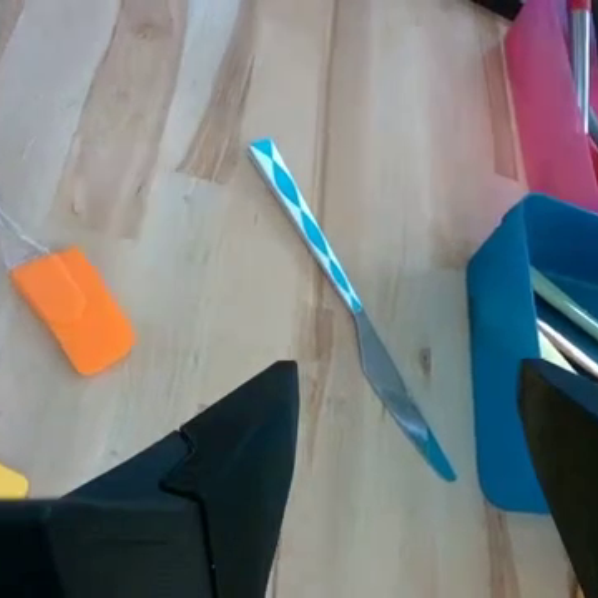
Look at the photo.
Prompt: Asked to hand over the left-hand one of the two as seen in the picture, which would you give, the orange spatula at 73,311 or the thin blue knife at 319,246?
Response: the orange spatula

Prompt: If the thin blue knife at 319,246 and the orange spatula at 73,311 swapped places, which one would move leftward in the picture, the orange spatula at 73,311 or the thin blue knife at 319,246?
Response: the thin blue knife

